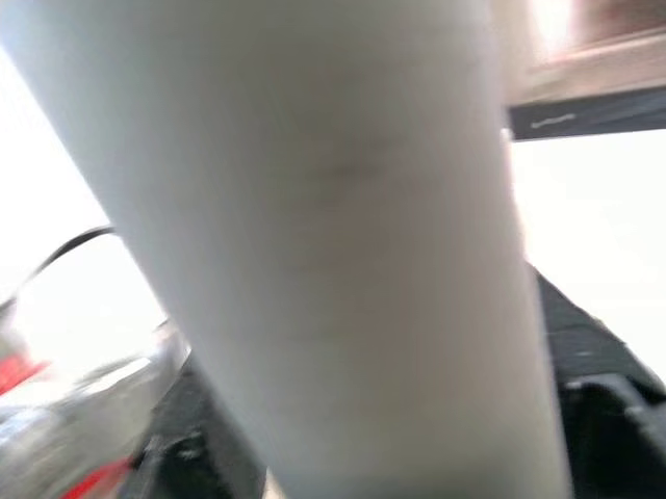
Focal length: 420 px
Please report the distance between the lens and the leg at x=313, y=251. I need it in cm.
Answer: 5 centimetres.
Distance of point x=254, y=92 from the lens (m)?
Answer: 0.04 metres.
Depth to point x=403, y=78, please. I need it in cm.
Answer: 4 centimetres.
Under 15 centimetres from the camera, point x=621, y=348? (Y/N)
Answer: Y.
